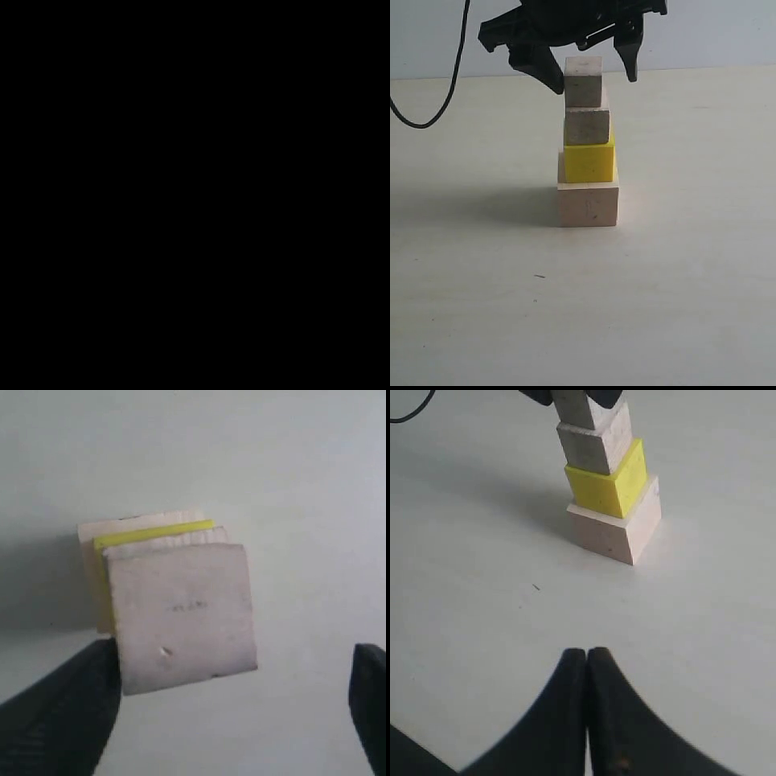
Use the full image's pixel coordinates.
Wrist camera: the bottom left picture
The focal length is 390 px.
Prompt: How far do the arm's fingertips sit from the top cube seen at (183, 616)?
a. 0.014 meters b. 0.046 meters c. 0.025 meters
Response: c.

